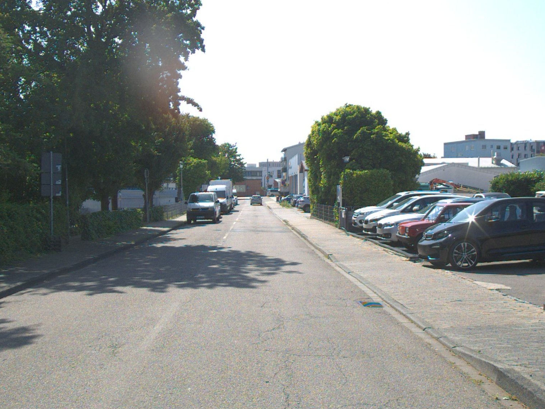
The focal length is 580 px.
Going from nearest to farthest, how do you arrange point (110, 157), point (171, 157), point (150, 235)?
1. point (110, 157)
2. point (150, 235)
3. point (171, 157)

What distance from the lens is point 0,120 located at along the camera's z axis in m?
18.8

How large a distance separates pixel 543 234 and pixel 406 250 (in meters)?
4.27

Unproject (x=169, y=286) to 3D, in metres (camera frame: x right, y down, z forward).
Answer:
(-1.93, 1.46, 10.91)

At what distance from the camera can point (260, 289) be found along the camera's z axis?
10.5 meters

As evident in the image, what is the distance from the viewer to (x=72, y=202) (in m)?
21.7

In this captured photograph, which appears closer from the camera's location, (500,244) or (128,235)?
(500,244)

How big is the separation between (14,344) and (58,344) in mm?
504

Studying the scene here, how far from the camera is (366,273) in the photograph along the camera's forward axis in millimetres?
12847

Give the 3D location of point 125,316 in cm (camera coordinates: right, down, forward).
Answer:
(-205, 148, 813)

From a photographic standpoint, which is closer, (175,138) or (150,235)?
(150,235)

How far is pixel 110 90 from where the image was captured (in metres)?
19.8

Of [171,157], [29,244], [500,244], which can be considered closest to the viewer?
[500,244]

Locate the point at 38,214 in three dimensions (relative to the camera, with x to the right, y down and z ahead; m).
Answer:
(-7.17, 0.28, 17.93)

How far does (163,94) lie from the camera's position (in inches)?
863

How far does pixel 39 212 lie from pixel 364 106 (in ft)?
62.2

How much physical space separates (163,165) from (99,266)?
22.7 meters

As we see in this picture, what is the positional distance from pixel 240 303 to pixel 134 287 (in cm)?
278

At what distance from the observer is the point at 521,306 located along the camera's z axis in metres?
8.51

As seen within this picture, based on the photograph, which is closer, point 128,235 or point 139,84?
point 139,84

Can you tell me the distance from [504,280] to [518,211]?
3.80 meters

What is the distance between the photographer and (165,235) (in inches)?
1068

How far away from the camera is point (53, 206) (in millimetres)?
18908
